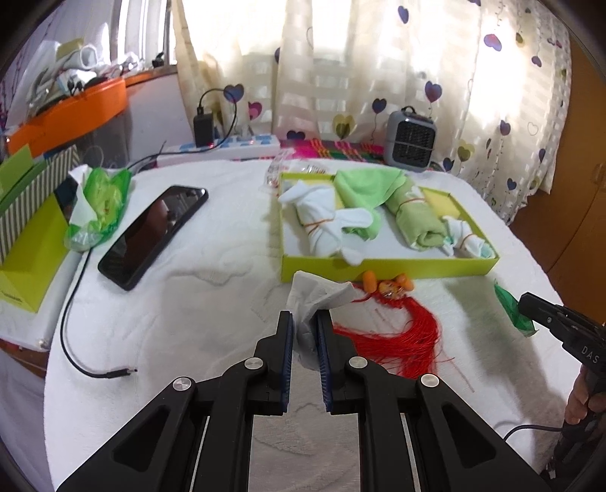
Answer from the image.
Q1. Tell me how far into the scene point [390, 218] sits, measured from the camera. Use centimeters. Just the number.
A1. 29.4

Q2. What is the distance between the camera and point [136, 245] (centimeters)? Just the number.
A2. 21.5

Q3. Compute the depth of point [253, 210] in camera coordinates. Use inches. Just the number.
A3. 11.2

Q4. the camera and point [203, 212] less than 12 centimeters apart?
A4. No

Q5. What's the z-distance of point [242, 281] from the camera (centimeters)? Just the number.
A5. 21.1

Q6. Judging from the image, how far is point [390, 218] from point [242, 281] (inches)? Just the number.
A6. 8.1

